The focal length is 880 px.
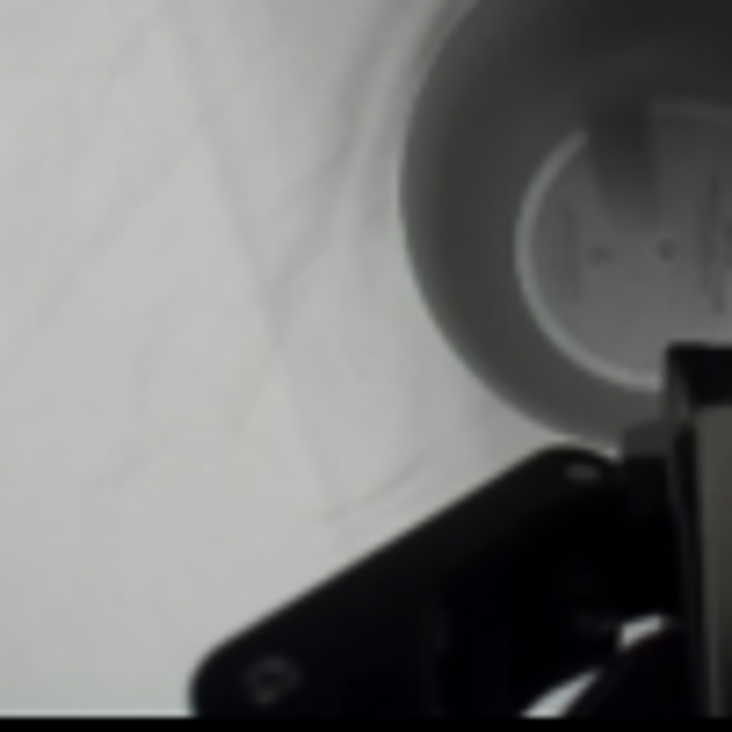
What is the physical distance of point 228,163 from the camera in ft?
1.04

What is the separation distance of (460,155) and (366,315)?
90 millimetres

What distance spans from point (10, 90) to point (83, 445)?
0.451 feet

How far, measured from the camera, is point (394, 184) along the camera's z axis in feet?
1.00

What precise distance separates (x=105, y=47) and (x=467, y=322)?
0.16 meters

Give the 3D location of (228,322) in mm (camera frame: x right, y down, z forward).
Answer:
(-49, -17, 341)

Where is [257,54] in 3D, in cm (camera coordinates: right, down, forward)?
(-3.6, -10.5, 29.9)

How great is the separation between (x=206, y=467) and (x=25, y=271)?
99 mm

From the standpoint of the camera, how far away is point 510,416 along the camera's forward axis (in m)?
0.33

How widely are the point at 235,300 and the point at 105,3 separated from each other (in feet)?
0.36

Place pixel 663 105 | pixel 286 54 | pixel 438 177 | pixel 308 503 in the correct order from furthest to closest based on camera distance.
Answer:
pixel 308 503 → pixel 286 54 → pixel 438 177 → pixel 663 105

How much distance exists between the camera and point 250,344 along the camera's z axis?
1.123ft

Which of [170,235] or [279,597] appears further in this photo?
[279,597]

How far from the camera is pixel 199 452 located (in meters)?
0.37

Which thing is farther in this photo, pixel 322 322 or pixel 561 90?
pixel 322 322

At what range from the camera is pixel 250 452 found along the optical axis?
36.1 cm

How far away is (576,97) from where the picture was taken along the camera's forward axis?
0.23 metres

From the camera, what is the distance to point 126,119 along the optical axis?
320mm

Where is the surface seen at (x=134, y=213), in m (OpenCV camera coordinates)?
(-0.081, -0.056, 0.333)

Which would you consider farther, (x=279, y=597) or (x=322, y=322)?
(x=279, y=597)

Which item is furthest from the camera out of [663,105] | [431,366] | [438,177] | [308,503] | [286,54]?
[308,503]

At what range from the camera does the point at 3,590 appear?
1.363 feet

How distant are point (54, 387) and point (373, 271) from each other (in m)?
0.14
